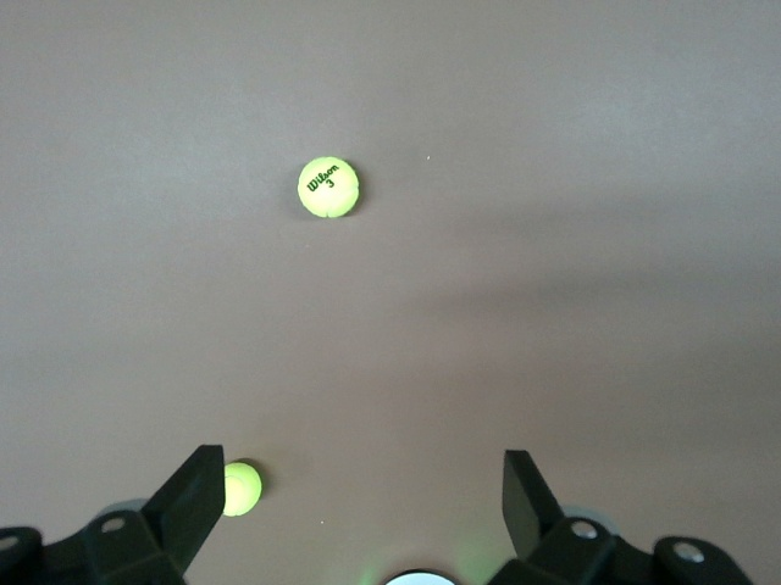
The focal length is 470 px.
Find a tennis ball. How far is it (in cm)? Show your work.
Pixel: (326, 182)
Edges: (298, 187), (358, 187)
Span in the image = 358 − 298 = 60 px
Actual span ≈ 6.6 cm
Depth = focal length × actual span ÷ span in the image = 470 × 6.6 ÷ 60 = 51.7 cm
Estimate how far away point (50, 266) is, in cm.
59.3
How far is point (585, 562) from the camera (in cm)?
9.6
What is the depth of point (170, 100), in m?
0.548
